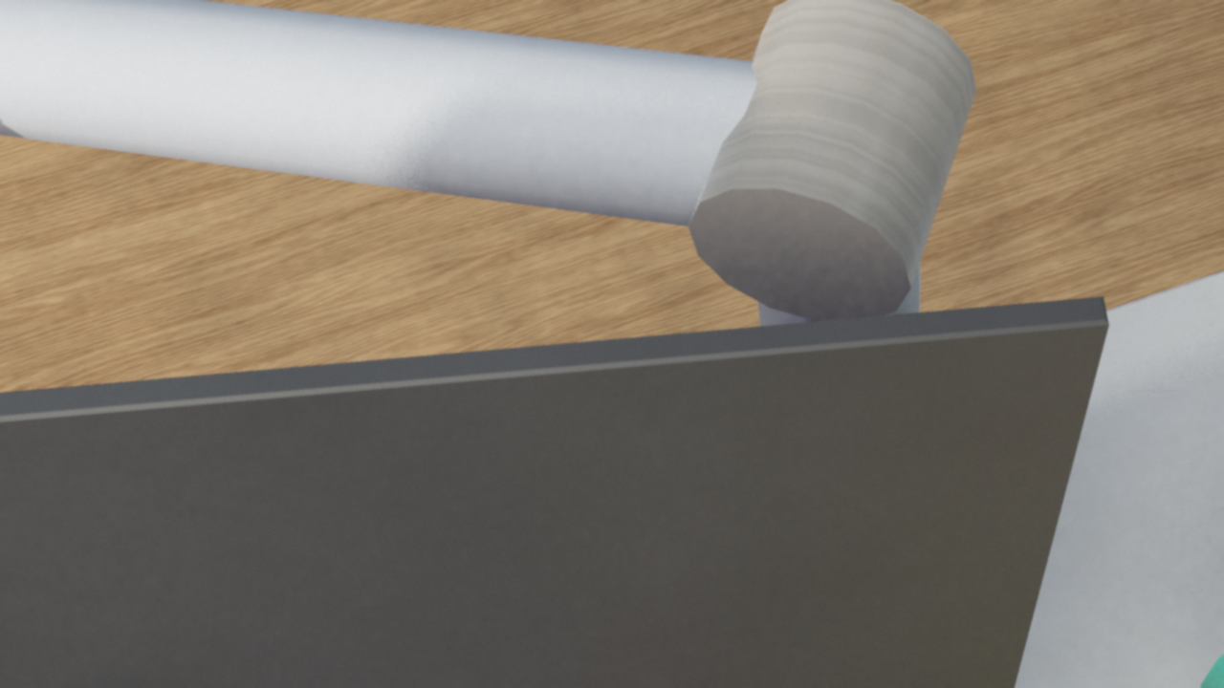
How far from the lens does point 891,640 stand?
84.5 centimetres

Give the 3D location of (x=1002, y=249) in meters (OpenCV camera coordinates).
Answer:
(0.295, -0.071, 2.212)

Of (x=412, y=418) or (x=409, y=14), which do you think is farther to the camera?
(x=409, y=14)

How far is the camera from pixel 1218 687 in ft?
3.39

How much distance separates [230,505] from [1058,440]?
21.0 centimetres

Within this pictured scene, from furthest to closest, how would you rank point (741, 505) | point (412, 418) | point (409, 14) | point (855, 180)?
1. point (409, 14)
2. point (855, 180)
3. point (741, 505)
4. point (412, 418)

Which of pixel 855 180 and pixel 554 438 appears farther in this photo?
pixel 855 180

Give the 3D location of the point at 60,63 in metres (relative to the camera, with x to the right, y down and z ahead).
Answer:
(-0.172, -0.088, 0.915)

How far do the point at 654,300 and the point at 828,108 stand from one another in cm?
137.3

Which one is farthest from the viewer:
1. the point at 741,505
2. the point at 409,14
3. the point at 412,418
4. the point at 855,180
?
the point at 409,14

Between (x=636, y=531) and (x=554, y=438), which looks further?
(x=636, y=531)

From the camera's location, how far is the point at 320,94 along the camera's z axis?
88.3 cm

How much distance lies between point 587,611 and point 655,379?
0.13 metres

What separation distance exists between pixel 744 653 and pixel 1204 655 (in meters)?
0.41

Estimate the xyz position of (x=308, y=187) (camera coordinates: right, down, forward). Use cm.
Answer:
(-23.4, -12.0, 225.0)

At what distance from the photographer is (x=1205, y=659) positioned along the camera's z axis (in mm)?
1198

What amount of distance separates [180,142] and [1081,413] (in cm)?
31.9

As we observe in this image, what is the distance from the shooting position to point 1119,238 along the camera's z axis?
2.21 m

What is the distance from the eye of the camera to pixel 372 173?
35.06 inches

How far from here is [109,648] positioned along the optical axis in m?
0.80

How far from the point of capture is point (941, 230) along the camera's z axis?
2.22 meters

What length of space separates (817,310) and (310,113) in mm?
165

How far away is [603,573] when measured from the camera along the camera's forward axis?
0.79m
